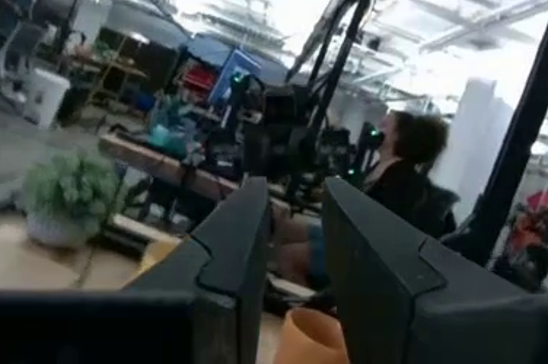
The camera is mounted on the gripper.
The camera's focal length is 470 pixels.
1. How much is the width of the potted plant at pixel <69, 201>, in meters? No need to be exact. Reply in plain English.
To fit around the potted plant at pixel <69, 201>, the fingers should spread 0.13 meters.
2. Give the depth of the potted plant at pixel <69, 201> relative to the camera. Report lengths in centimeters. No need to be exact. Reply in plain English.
The estimated depth of the potted plant at pixel <69, 201> from the camera is 64 centimeters.
